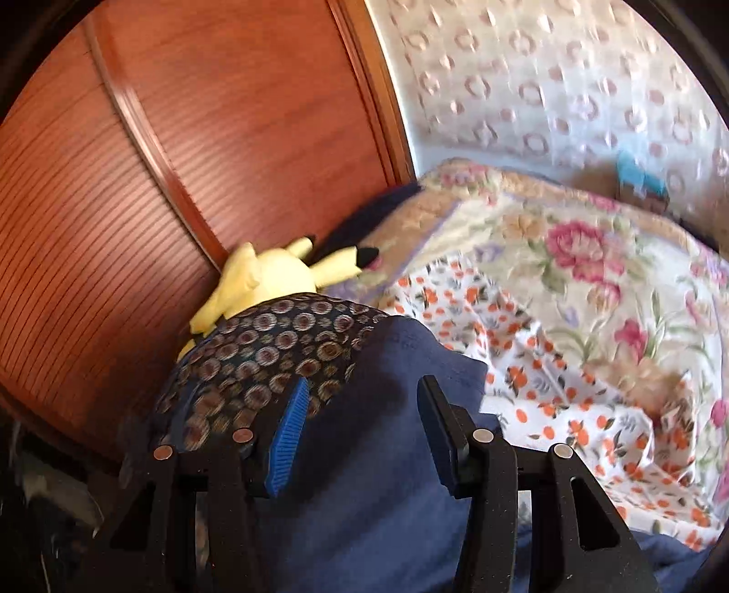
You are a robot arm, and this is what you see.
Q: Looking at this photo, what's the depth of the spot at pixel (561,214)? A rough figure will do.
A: 71 cm.
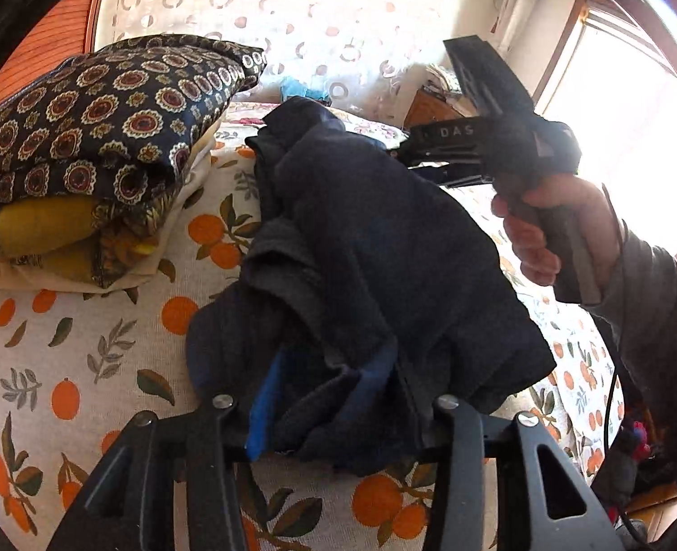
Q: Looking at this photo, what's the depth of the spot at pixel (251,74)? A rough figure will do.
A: 20 cm.
